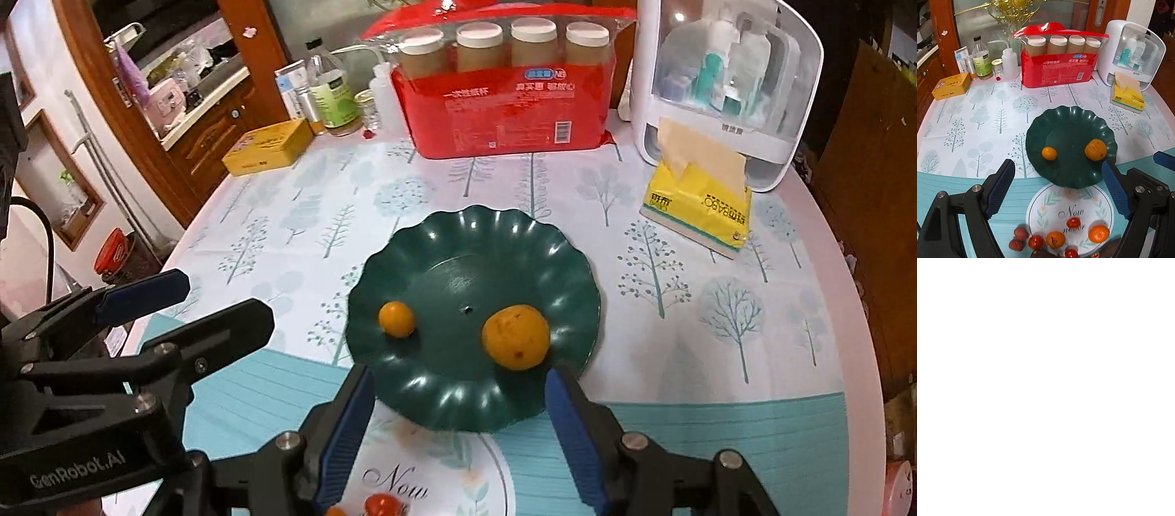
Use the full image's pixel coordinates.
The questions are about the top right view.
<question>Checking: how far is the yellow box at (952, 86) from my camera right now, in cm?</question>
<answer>40.5 cm</answer>
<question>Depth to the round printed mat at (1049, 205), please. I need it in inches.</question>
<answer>10.3 in</answer>
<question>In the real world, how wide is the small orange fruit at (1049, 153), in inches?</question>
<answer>1.4 in</answer>
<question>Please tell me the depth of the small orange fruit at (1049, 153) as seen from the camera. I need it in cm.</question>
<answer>30.5 cm</answer>
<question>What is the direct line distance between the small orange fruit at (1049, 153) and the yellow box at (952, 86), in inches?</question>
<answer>18.5 in</answer>
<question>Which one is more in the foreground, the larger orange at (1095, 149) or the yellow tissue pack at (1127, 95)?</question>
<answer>the larger orange</answer>
